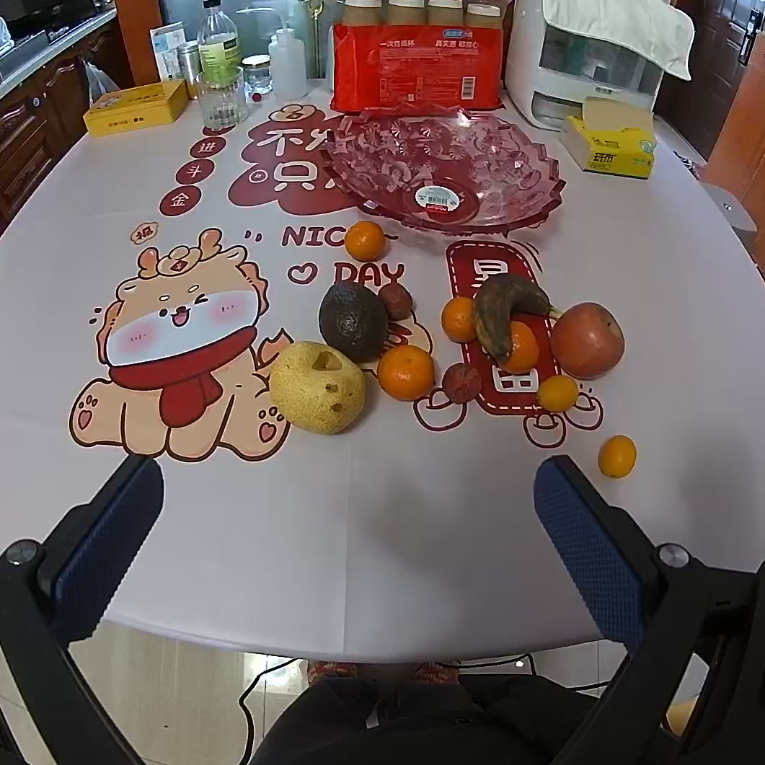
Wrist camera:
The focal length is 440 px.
1. If a laser pointer's dot moved from the red apple to the dark avocado on a screen displaying this picture, would it travel right or left?
left
2. Once the picture is given a quarter turn to the left, is the dark avocado positioned lower or higher than the browned banana?
lower
3. If the gripper drifted off the browned banana and ended up over the yellow pear, which way did it drift, right or left?
left
4. If I add a logo on one half, which half keeps it off the red apple, left or right?
left
5. Starting from the centre of the picture, which direction leads away from the yellow tin at x=137, y=107, right or left?
right
